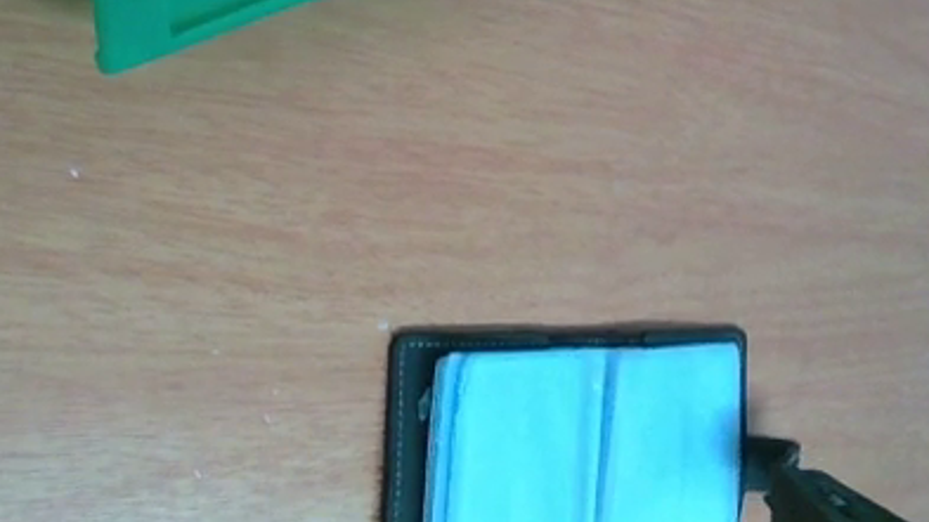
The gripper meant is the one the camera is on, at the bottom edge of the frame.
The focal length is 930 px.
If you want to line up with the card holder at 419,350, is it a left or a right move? Right.
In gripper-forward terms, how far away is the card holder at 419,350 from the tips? About 0.157m.
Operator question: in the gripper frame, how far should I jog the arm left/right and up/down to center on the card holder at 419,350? Right by 0.014m, down by 0.092m.
